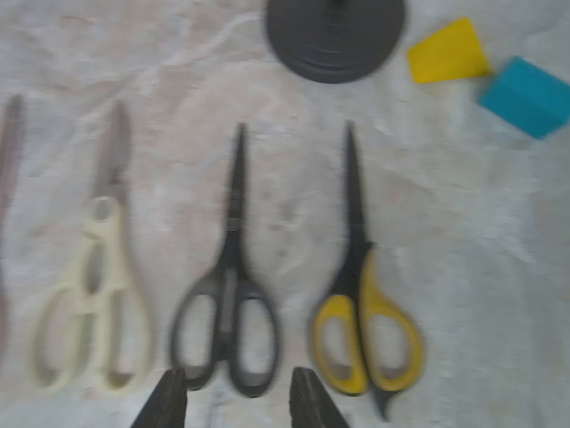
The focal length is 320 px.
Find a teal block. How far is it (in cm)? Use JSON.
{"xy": [532, 97], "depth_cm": 22.1}
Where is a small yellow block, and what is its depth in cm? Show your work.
Location: (446, 49)
Opposite edges: (434, 33), (454, 80)
Size in the image = sqrt((454 - 434)^2 + (80 - 33)^2) = 51 px
Actual size: about 3.7 cm
Distance from the camera = focal length * actual size / size in the image = 320 * 3.7 / 51 = 23.2 cm
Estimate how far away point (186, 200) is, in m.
0.24
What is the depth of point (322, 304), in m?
0.22
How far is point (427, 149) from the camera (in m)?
0.24
